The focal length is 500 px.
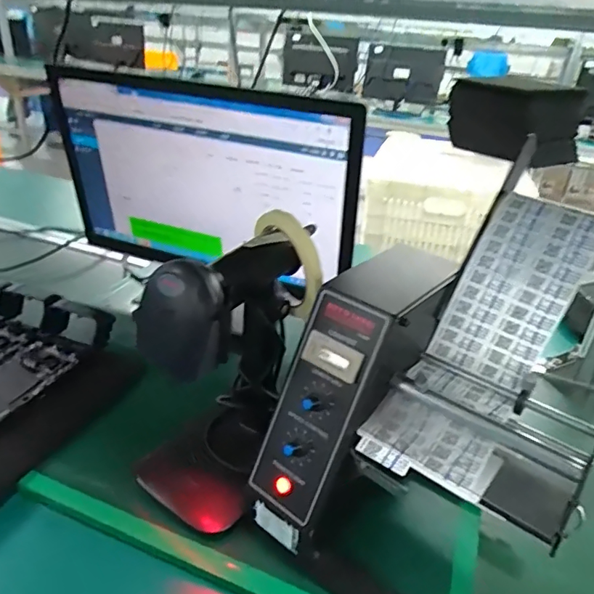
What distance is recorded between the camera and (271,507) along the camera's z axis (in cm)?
40.9

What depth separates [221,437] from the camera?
51.4 centimetres

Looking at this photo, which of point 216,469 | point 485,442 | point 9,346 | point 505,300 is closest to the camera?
point 485,442

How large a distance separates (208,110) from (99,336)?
1.026 feet

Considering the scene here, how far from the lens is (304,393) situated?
401 mm

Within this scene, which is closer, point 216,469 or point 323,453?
point 323,453

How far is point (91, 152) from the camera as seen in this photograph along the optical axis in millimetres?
692

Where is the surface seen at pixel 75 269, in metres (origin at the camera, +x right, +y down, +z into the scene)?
(-0.401, -0.049, 0.903)

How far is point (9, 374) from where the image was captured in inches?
22.08

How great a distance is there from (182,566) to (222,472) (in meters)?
0.092

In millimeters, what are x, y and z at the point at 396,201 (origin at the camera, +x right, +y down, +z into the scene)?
(289, -279, 1453)

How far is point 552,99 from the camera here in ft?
5.577

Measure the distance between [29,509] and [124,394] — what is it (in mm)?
152

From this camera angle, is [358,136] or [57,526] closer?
[57,526]

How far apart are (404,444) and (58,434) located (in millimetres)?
367

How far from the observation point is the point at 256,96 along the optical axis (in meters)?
0.587

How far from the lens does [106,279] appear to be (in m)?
0.879

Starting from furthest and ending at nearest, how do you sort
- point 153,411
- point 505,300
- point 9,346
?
point 9,346
point 153,411
point 505,300

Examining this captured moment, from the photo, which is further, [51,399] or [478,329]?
[51,399]

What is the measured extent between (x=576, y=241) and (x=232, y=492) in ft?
1.242

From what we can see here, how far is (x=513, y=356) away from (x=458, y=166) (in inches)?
64.97

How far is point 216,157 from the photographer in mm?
627

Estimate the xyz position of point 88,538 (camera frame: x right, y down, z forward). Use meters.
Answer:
(-0.186, 0.215, 0.444)
